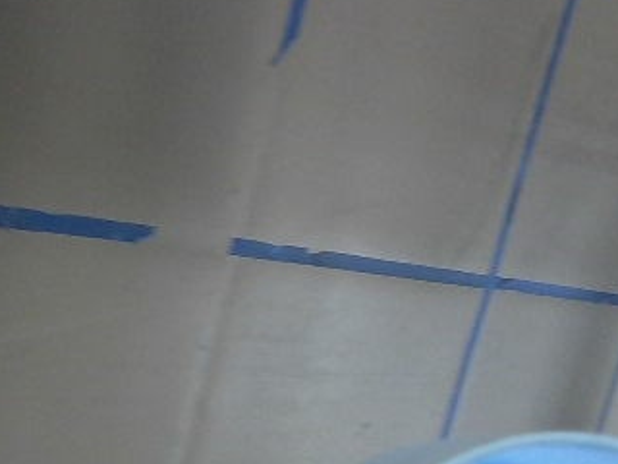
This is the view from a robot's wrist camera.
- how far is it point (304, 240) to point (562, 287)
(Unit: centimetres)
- Around 30.6 cm.
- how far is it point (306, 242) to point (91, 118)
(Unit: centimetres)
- Around 18.0 cm.
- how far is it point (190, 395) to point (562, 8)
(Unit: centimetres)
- Around 40.4 cm.
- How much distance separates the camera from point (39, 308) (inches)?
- The camera is 17.7 in from point (39, 308).
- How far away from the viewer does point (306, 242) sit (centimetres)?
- Its depth is about 57.9 cm.
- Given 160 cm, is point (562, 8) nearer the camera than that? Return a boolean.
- True
